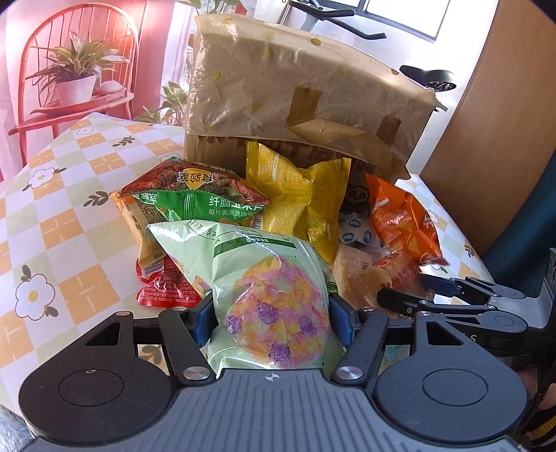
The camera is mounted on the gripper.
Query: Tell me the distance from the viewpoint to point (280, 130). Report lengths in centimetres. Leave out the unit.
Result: 27.4
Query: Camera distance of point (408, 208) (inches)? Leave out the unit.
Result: 10.6
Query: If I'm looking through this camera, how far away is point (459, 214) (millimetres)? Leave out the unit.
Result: 575
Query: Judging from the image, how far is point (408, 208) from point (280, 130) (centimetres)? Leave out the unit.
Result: 17.1
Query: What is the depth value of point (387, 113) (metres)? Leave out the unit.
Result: 0.260
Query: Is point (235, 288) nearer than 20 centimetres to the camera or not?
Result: Yes.
